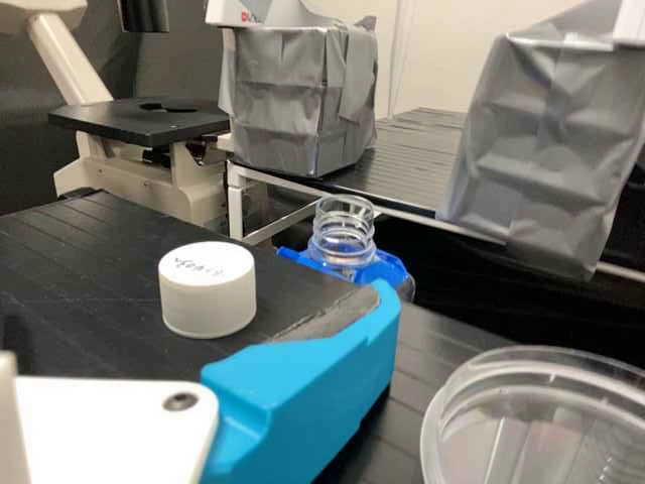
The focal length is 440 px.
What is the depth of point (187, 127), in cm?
42.0
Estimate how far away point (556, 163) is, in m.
0.244
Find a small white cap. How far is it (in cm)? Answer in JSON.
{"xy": [207, 277], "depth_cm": 17.3}
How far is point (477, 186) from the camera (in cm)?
27.2
